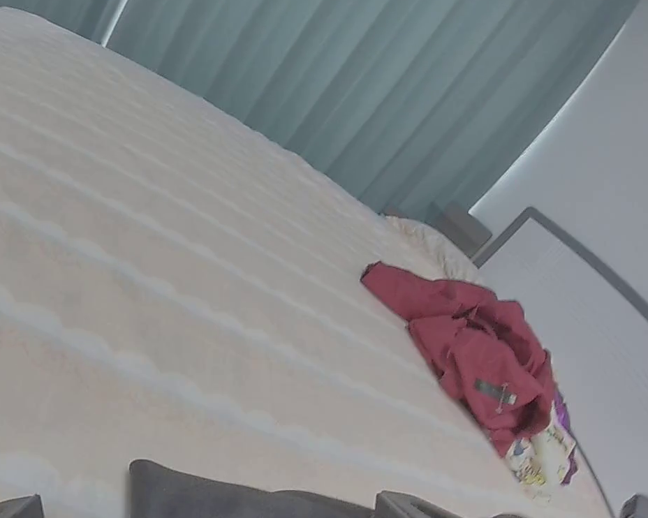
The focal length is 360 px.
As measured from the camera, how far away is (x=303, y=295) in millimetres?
372

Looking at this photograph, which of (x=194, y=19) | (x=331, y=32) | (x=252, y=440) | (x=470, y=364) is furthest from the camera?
(x=331, y=32)

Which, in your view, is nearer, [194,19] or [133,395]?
[133,395]

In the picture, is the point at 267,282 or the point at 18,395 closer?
the point at 18,395

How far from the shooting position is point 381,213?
1.814m

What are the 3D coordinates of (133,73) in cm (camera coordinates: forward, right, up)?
(77.4, -43.1, 47.9)

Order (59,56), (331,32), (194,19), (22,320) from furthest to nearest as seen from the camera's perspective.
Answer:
(331,32)
(194,19)
(59,56)
(22,320)

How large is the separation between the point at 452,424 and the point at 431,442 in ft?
0.279

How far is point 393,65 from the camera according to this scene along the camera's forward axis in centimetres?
146.6

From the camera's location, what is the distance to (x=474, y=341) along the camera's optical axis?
456 mm

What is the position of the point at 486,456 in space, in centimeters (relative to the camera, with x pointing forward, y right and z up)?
(40.2, 21.1, -22.5)

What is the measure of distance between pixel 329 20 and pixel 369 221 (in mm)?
841

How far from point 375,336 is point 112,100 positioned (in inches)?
20.54

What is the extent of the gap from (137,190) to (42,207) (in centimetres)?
11.6

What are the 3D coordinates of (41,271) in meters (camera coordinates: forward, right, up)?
(0.159, -0.152, -0.001)

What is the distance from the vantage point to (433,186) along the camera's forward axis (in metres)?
1.793

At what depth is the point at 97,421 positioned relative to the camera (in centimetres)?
12.1

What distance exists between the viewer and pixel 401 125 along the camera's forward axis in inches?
63.18

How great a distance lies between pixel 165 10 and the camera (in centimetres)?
114.7

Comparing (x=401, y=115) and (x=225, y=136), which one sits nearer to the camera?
(x=225, y=136)

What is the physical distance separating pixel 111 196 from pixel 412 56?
1.522 m

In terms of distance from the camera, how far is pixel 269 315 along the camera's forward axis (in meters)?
0.295

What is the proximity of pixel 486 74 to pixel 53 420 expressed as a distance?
1897 mm
